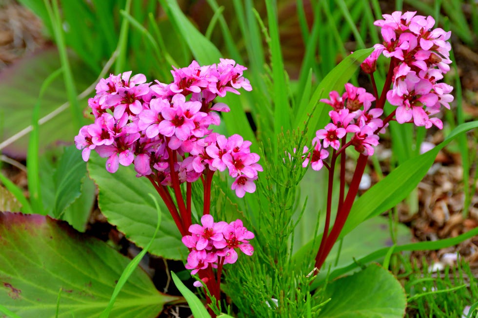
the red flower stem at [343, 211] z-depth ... 47 centimeters
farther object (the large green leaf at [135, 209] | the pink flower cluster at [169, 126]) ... the large green leaf
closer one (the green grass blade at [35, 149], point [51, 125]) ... the green grass blade at [35, 149]
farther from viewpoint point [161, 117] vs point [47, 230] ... point [47, 230]
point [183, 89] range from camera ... 40 centimeters
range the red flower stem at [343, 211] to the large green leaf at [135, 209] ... 15 centimeters
